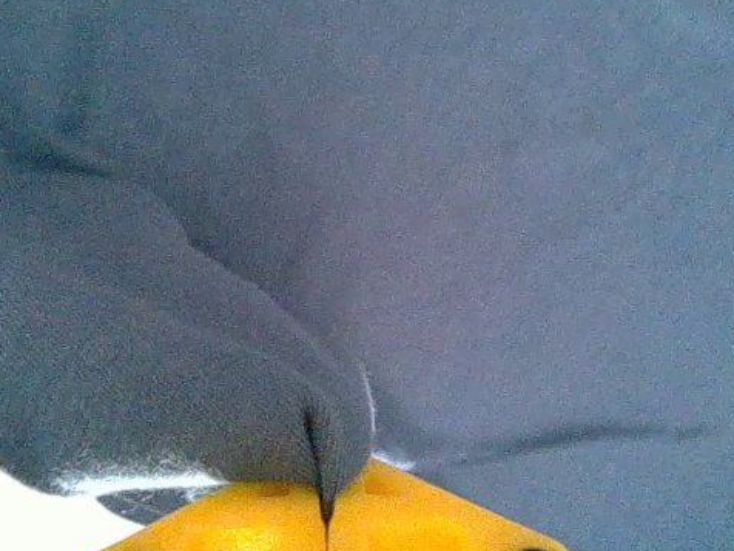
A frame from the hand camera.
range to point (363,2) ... 20.0 centimetres.
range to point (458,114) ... 22.3 centimetres.
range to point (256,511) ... 7.4 centimetres.
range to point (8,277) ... 12.1 centimetres.
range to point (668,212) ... 26.7 centimetres.
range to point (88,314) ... 11.3 centimetres.
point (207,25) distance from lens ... 18.7 centimetres.
